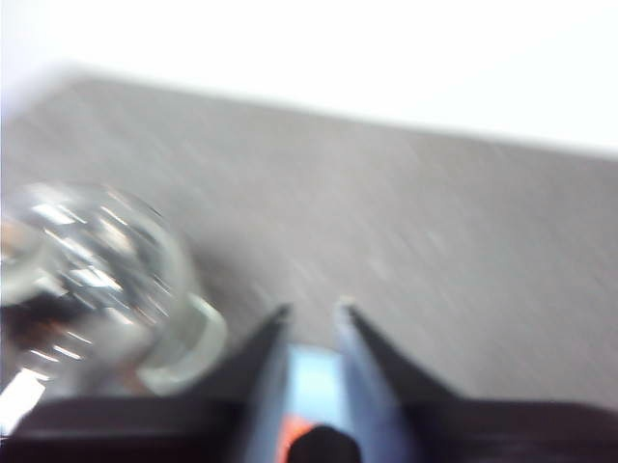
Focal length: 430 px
Question: Which of the surface at (491, 309) and the surface at (157, 227) is at the front, depth-wise? Answer in a sentence.
Answer: Comparing the surface at (491, 309) with the surface at (157, 227), the nearer to the camera is the surface at (157, 227).

Question: Tell me how far into the scene the surface at (257, 388) sits, measured from the camera. Answer in a sentence.
Answer: The distance between the lens and the surface at (257, 388) is 8.2 cm.

Question: what is distance of the surface at (213, 232) to the camera
Answer in a sentence.
Answer: Relative to the camera, the surface at (213, 232) sits at a depth of 57.0 cm.

